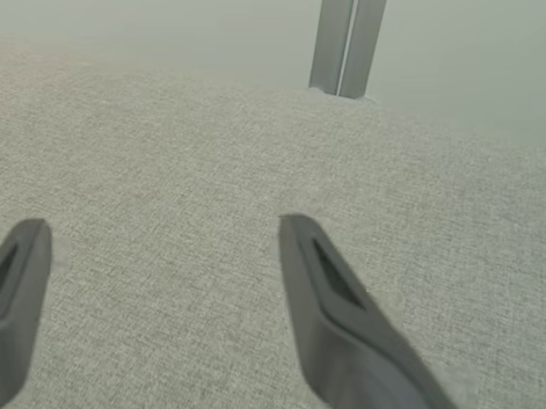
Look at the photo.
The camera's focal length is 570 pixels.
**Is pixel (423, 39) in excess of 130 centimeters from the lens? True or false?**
false

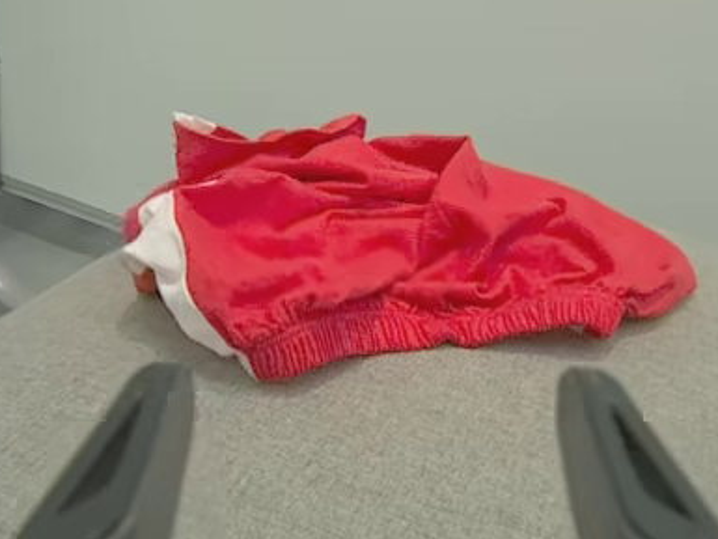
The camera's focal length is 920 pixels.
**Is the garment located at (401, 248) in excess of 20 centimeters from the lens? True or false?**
true

